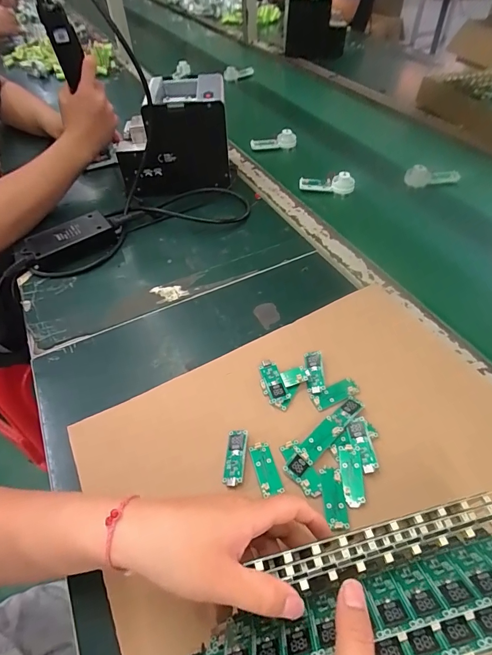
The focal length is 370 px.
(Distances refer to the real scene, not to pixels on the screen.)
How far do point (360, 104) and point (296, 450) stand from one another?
92.4 cm

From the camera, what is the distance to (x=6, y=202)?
55.5 cm

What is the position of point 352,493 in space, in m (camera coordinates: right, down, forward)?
(0.091, 0.141, 0.318)

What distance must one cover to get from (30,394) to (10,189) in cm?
55.3

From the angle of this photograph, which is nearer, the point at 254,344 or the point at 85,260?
the point at 254,344

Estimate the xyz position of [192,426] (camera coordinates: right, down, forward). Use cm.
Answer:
(-5.4, 10.0, 37.2)

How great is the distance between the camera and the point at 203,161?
24.16 inches

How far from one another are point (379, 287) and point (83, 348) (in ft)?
1.236

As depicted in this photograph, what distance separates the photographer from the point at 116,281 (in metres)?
0.516

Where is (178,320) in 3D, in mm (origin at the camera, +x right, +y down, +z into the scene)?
(-83, -8, 462)

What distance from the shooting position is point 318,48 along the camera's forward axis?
112.9cm

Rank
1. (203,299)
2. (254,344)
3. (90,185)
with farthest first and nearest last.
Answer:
(90,185), (203,299), (254,344)

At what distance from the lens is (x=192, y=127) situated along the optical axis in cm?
57.4

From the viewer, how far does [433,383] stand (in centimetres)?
40.0

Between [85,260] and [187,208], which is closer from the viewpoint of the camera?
[85,260]

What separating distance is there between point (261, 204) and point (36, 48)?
105.9cm

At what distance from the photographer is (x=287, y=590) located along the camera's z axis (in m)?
0.219

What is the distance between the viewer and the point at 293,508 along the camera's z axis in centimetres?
25.2

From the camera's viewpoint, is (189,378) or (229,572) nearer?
(229,572)

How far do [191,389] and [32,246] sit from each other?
0.321 meters

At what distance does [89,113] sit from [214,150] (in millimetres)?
203

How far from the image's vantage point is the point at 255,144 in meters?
0.754

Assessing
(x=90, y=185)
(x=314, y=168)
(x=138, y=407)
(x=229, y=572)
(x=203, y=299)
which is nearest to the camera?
(x=229, y=572)
